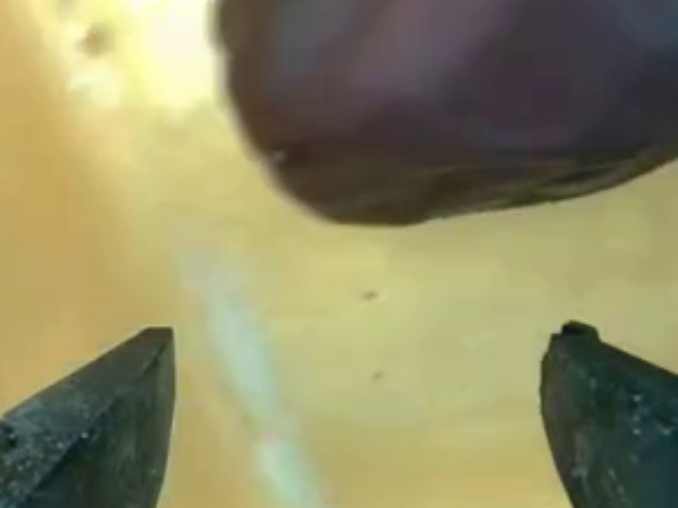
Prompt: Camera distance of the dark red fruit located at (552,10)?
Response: 8.2 cm

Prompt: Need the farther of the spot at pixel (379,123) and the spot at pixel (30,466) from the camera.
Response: the spot at pixel (379,123)

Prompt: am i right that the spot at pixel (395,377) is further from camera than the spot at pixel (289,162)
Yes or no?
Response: yes

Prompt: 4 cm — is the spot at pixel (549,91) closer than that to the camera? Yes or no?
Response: no

